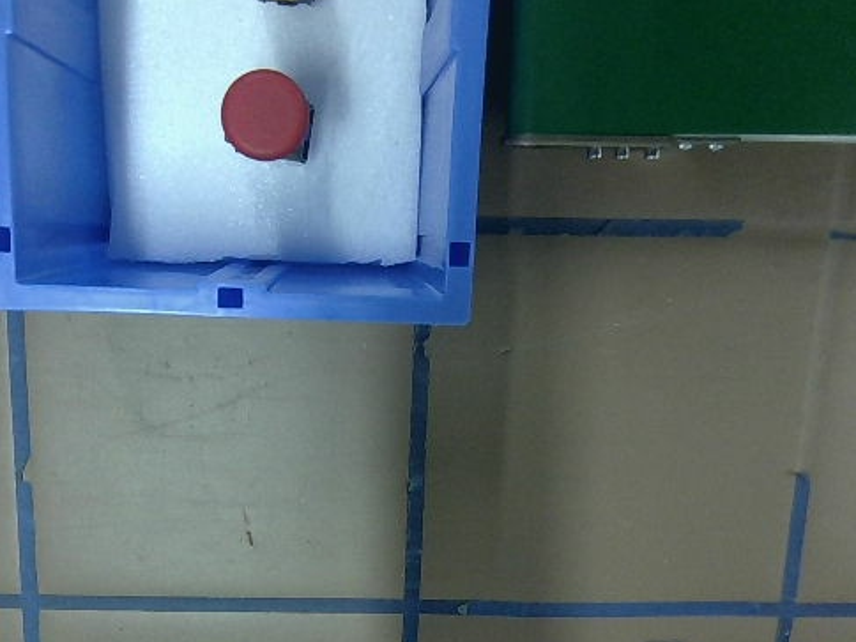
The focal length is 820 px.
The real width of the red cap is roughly 0.038 m.
